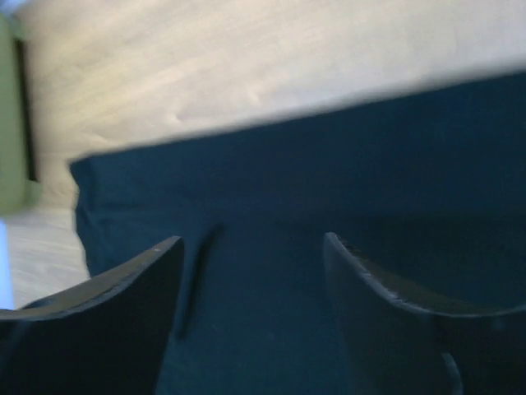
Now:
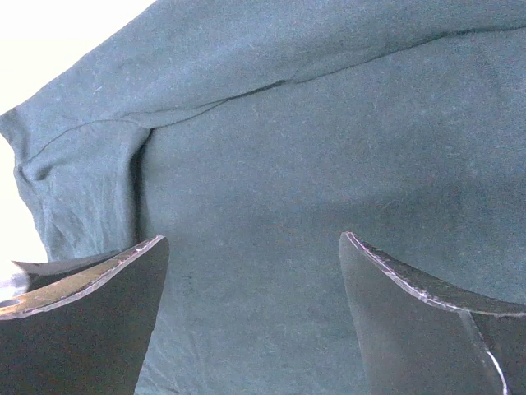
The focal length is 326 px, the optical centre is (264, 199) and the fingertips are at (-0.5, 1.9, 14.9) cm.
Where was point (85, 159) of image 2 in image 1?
[152, 224]
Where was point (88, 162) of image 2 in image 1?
[154, 227]
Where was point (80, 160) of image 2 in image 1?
[148, 224]
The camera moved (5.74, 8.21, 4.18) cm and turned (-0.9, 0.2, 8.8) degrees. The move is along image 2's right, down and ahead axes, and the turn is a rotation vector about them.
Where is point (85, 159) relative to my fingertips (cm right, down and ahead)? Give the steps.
Match in image 1: (152, 224)
Lens distortion: small
Corrected for the turn = (152, 224) rotated by (0.9, -0.2, -8.8) degrees = (156, 236)
Shift in y = 236 - 159 = 77 px
Pixels from centre = 236 - 199 = 37 px
Depth = (focal length * move down - pixels from centre * move ahead) / shift = (326 * 8.21 - 37 * 4.18) / 77 = (2676.46 - 154.66) / 77 = 2521.8 / 77 = 32.8 cm
Right of the camera ~ -18.3 cm
Down from the camera ~ -4.1 cm
From the fingertips = (right, down, depth) - fingertips = (-18.3, -4.1, 32.8) - (-0.5, 1.9, 14.9) = (-17.8, -6.0, 17.9) cm
Between the fingers? no
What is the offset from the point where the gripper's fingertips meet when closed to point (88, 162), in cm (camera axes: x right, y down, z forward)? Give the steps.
Match in image 1: (154, 227)
Lens distortion: small
Corrected for the turn = (154, 227) rotated by (0.9, -0.2, -8.8) degrees = (158, 238)
Shift in y = 238 - 162 = 76 px
Pixels from centre = 238 - 199 = 39 px
Depth = (focal length * move down - pixels from centre * move ahead) / shift = (326 * 8.21 - 39 * 4.18) / 76 = (2676.46 - 163.02) / 76 = 2513.44 / 76 = 33.1 cm
Right of the camera ~ -18.0 cm
Down from the camera ~ -3.9 cm
From the fingertips = (right, down, depth) - fingertips = (-18.0, -3.9, 33.1) - (-0.5, 1.9, 14.9) = (-17.5, -5.8, 18.2) cm
Between the fingers? no
